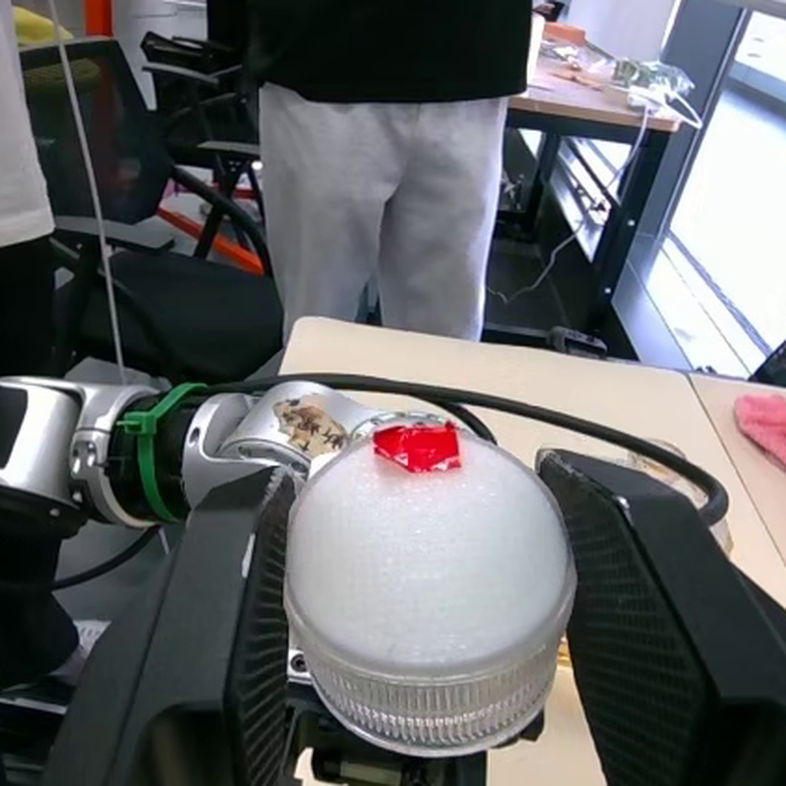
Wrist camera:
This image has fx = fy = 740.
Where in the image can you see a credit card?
credit card not found

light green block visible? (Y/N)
N

